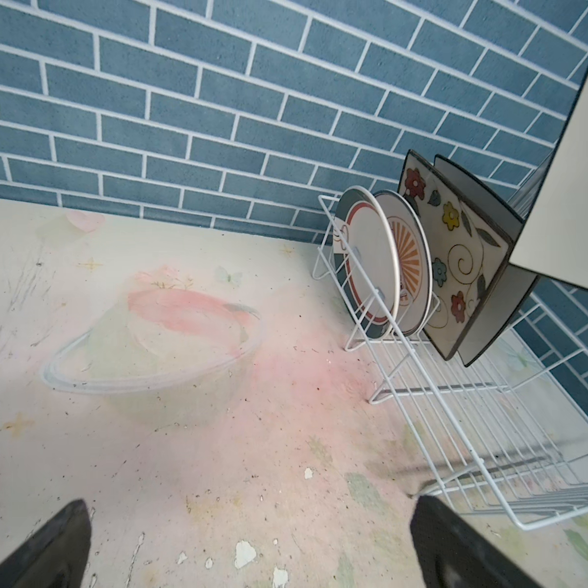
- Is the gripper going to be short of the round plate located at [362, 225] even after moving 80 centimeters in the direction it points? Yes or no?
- no
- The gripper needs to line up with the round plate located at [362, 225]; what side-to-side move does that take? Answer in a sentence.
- The side-to-side move that centers the gripper on the round plate located at [362, 225] is 0.148 meters right.
